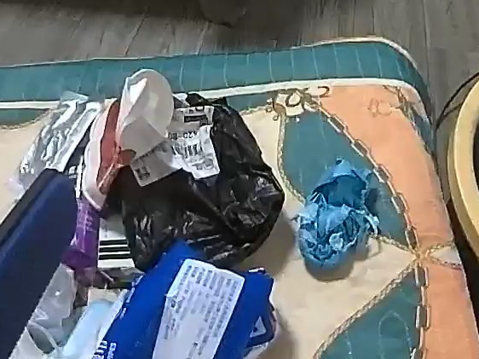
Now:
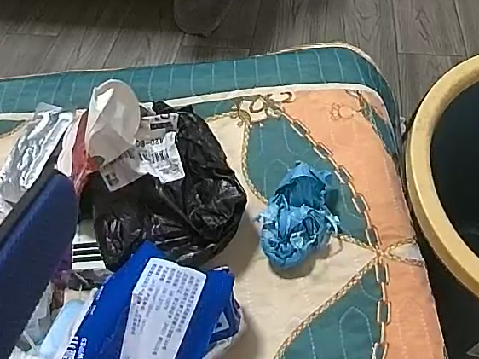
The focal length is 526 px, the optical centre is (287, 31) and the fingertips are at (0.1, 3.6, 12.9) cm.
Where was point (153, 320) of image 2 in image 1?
[188, 324]
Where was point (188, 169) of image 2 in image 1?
[223, 164]
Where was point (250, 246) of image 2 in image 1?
[286, 245]
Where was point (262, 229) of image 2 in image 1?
[299, 229]
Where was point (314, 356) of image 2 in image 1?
out of view
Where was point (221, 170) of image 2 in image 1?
[257, 167]
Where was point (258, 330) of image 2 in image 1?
[293, 333]
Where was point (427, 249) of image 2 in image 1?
[466, 251]
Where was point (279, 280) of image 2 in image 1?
[316, 283]
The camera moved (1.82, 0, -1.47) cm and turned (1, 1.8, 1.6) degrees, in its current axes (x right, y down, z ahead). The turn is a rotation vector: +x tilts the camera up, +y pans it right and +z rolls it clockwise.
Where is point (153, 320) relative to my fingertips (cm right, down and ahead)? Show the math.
Match in image 1: (188, 324)
Lens distortion: too large to triangulate
Depth: about 24.4 cm
Right of the camera: about -7.2 cm
Down from the camera: about 15.5 cm
From the fingertips = (right, down, depth) - fingertips = (-7.2, 15.5, 24.4) - (0.1, 3.6, 12.9) = (-7.3, 11.9, 11.5) cm
If I closed now, would that point be between the fingertips? no
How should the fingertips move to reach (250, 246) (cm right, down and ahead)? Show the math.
Match in image 1: (286, 245)
Lens distortion: too large to triangulate
Depth: about 34.6 cm
Right of the camera: about -2.6 cm
Down from the camera: about 15.0 cm
From the fingertips = (right, down, depth) - fingertips = (-2.6, 15.0, 34.6) - (0.1, 3.6, 12.9) = (-2.7, 11.4, 21.7) cm
If I closed now, would that point be between the fingertips? no
